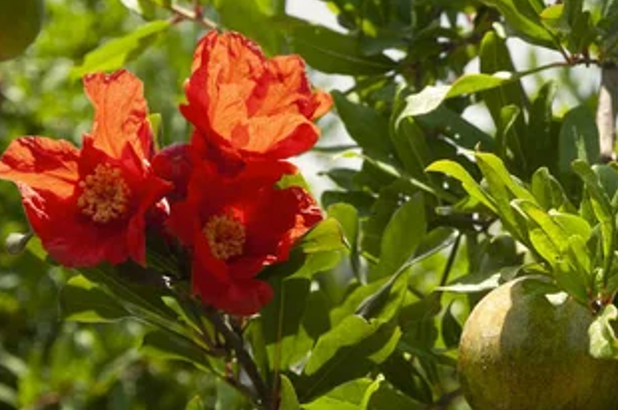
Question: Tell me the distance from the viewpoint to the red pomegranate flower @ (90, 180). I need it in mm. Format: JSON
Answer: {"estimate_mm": 654}

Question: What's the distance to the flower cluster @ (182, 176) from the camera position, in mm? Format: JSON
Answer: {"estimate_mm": 662}

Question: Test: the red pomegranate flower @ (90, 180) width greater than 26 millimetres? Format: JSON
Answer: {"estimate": true}

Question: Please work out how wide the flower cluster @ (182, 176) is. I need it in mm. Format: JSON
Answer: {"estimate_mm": 109}

